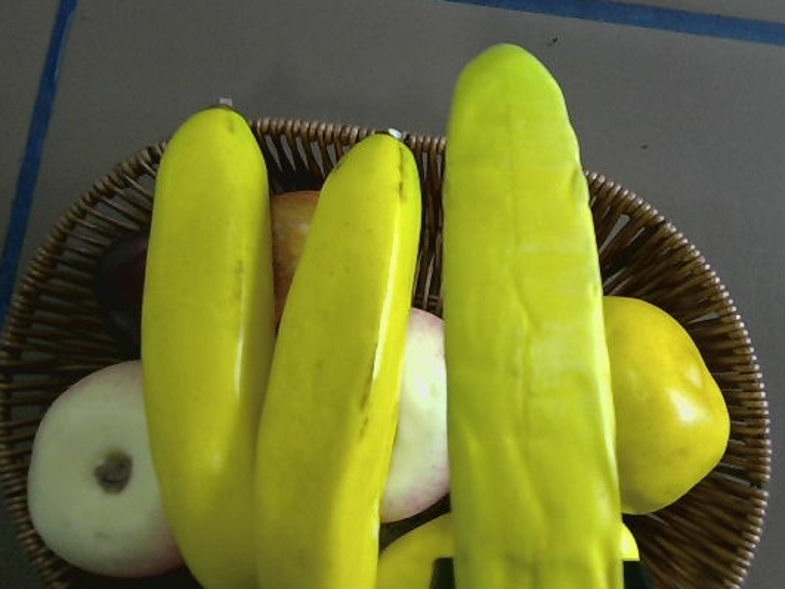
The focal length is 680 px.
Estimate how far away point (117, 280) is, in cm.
27.0
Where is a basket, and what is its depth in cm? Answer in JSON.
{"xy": [698, 543], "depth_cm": 26.9}
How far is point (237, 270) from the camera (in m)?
0.23
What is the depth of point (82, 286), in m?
0.30
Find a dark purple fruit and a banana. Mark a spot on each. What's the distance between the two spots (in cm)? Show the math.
Dark purple fruit: at (120, 271), depth: about 26.9 cm
Banana: at (209, 333), depth: about 21.6 cm
Offset across the image: about 5.8 cm
Depth offset = 26.9 - 21.6 = 5.3 cm
Straight-line distance = sqrt(offset across the image^2 + depth offset^2) = sqrt(5.8^2 + 5.3^2) = 7.9 cm
